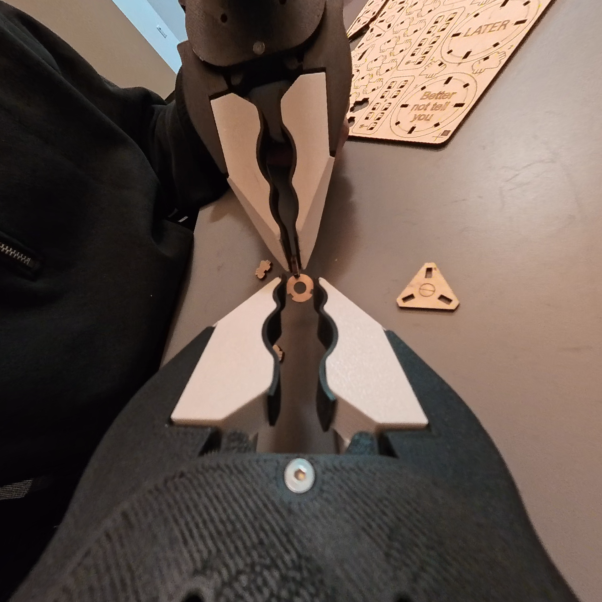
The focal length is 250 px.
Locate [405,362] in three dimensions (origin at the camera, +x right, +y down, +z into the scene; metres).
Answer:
(0.033, 0.019, 0.080)

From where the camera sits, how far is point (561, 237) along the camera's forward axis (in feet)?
0.37

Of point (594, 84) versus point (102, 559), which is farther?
point (594, 84)

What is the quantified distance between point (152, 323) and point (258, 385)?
0.21 metres

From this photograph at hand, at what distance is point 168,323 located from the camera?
0.27 m

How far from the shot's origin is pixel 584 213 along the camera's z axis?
0.368 feet

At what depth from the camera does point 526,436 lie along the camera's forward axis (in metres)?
0.10

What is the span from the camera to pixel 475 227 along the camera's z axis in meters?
0.14

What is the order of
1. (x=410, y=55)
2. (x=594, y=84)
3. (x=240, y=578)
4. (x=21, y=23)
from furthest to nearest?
(x=21, y=23), (x=410, y=55), (x=594, y=84), (x=240, y=578)

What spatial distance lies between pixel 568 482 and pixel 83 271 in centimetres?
32.8

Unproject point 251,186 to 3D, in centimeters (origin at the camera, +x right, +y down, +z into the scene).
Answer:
(-2.8, -6.5, 14.3)

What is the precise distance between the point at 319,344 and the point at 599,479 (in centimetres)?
12.1

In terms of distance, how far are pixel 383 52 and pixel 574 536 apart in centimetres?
33.1

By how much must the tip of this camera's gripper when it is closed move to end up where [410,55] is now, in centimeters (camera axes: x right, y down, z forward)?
(8.9, -18.4, 5.2)

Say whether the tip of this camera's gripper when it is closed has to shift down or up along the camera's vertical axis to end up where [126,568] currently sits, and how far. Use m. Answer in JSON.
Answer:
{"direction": "down", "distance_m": 0.056}

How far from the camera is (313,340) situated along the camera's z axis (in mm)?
165

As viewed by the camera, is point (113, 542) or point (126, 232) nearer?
point (113, 542)

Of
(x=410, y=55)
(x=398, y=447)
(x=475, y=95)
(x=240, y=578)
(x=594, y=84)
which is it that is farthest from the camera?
(x=410, y=55)

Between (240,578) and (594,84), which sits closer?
(240,578)

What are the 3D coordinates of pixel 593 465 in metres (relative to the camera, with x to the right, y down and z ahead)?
(0.101, 0.057, 0.087)

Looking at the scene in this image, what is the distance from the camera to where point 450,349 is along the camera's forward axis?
0.12 m

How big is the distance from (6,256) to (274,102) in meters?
0.22

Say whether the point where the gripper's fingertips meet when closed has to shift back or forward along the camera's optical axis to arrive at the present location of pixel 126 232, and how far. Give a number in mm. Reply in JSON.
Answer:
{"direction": "forward", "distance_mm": 87}

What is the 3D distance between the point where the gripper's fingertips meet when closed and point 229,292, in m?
0.10

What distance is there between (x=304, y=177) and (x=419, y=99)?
12.3cm

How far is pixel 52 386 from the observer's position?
0.623 ft

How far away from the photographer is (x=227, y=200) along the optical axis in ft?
0.96
